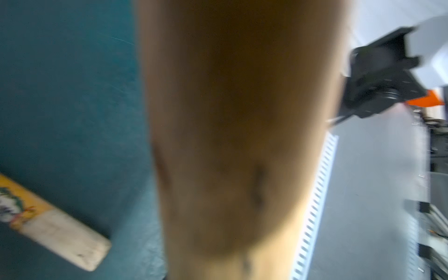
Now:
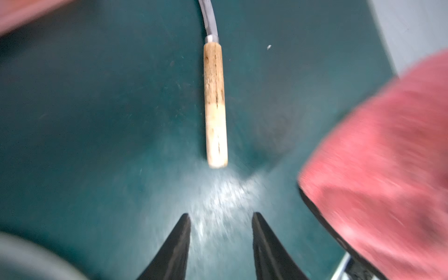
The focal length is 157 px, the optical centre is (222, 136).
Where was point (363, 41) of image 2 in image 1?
out of view
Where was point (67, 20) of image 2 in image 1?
out of view
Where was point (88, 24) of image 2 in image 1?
out of view
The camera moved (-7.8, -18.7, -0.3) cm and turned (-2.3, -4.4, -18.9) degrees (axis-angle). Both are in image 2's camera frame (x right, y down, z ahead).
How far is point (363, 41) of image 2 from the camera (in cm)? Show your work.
Same point in image 1: out of view, so can't triangulate
Depth ≈ 29.9 cm
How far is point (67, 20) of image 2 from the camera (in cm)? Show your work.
Same point in image 1: out of view, so can't triangulate
Depth ≈ 13.4 cm
